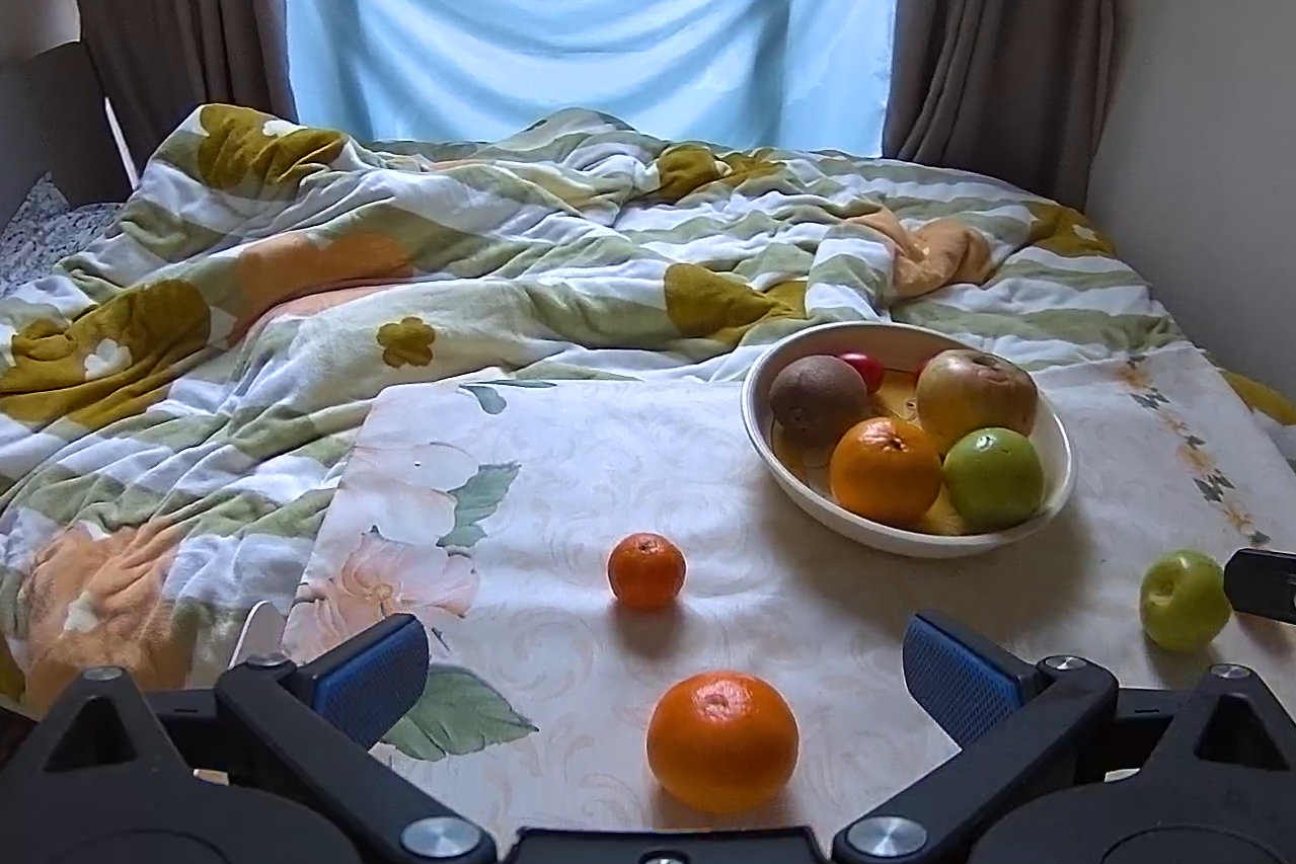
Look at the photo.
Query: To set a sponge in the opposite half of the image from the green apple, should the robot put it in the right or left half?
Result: left
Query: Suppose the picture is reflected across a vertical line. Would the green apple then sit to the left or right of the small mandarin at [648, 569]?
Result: left
